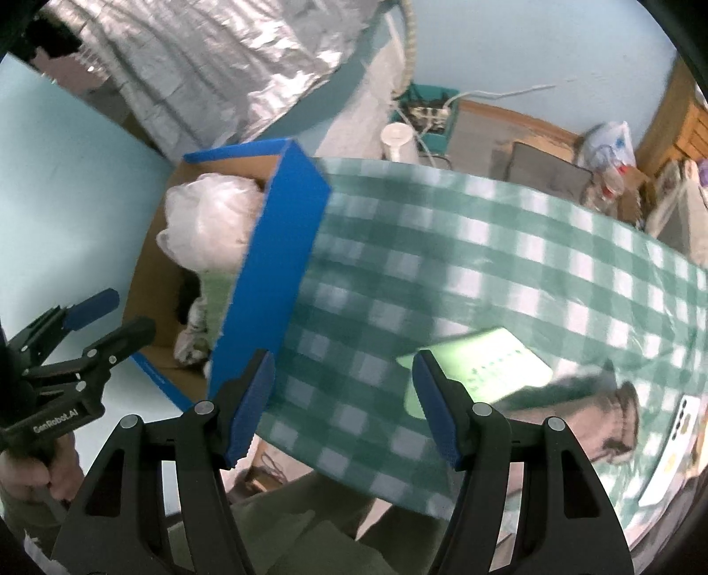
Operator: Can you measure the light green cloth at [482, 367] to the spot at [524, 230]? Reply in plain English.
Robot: They're about 155 millimeters apart.
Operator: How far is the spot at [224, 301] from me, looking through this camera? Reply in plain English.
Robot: It's 291 millimeters away.
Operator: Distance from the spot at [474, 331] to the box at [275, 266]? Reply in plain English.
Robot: They're about 213 millimeters apart.
